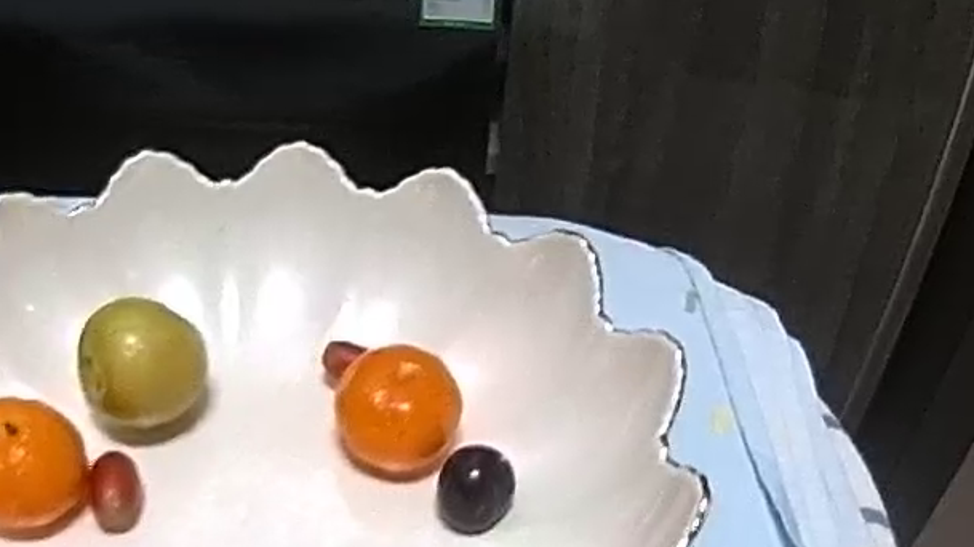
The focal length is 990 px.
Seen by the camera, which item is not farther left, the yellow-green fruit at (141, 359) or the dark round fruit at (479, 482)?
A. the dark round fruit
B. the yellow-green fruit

A. the dark round fruit

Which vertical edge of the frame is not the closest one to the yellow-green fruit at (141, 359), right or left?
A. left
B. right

B. right

